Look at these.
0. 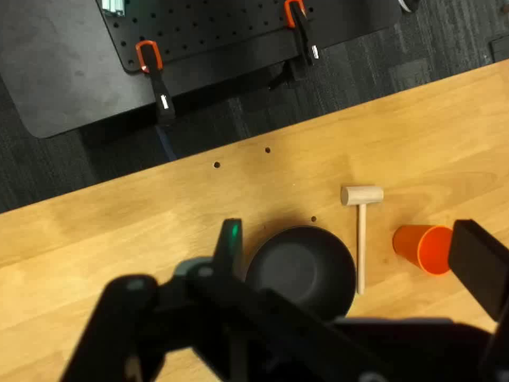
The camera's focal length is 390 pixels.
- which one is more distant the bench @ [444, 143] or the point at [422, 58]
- The point at [422, 58] sits farther back.
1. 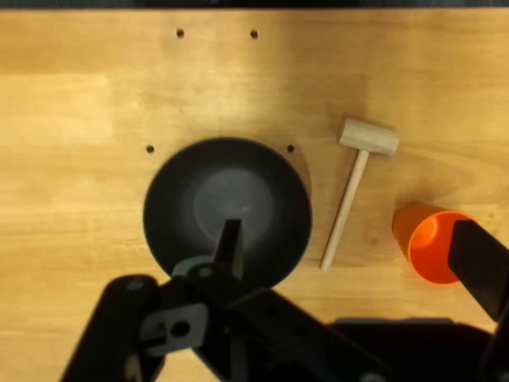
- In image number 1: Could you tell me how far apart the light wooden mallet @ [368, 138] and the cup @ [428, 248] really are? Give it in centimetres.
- It's about 14.9 cm.
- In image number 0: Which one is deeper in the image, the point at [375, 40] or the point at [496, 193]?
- The point at [375, 40].
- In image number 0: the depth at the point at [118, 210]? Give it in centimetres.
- Approximately 55.4 cm.
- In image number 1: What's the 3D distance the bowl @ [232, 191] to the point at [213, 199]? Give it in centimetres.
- The distance is about 2.3 cm.
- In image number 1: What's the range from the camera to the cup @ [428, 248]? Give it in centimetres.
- The camera is 43.9 cm from the cup @ [428, 248].
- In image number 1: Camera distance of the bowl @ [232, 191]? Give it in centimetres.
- About 45.4 cm from the camera.
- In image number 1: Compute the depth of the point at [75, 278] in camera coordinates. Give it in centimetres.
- It's 48.3 cm away.
